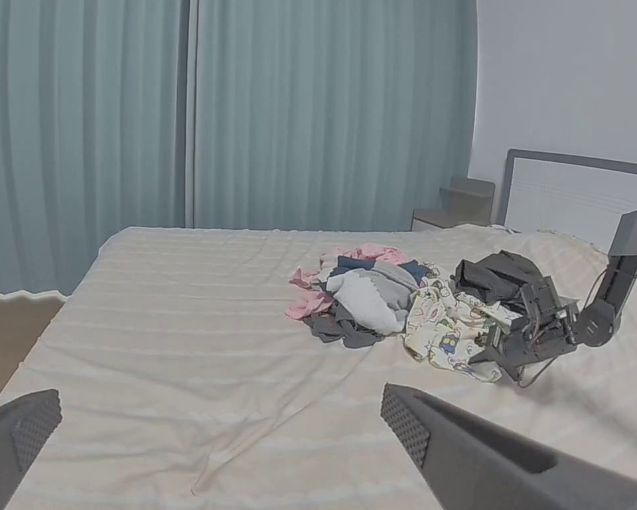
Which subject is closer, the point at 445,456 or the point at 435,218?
the point at 445,456

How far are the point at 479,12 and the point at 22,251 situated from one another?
299.5 centimetres

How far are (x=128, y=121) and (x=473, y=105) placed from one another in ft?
6.60

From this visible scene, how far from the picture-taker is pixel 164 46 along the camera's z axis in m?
1.26

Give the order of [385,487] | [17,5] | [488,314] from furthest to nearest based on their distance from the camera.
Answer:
[17,5], [488,314], [385,487]

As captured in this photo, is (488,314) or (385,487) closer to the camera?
(385,487)

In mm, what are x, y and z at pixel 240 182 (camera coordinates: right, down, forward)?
(-371, -352, 1612)

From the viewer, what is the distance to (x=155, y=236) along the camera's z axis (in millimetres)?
1206

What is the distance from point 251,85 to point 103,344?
1361 mm

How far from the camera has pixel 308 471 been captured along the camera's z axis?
0.39 m

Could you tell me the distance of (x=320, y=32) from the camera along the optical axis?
153.9cm

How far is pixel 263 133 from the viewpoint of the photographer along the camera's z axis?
1.58 m

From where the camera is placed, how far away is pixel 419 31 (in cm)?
175.9

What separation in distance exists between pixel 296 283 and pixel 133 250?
57.2cm

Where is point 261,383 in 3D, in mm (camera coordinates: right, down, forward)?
(-84, 206, 533)

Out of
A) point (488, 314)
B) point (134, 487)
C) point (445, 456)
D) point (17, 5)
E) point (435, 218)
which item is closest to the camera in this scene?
point (445, 456)

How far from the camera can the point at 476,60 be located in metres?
1.96

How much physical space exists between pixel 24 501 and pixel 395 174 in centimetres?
201.5

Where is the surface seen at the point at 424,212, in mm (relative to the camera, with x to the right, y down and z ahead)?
(675, -258, 2189)

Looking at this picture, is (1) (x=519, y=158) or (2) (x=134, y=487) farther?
(1) (x=519, y=158)

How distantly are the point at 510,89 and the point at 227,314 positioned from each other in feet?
6.54

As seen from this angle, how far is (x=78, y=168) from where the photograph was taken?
1284 millimetres

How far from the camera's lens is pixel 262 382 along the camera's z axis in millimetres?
536
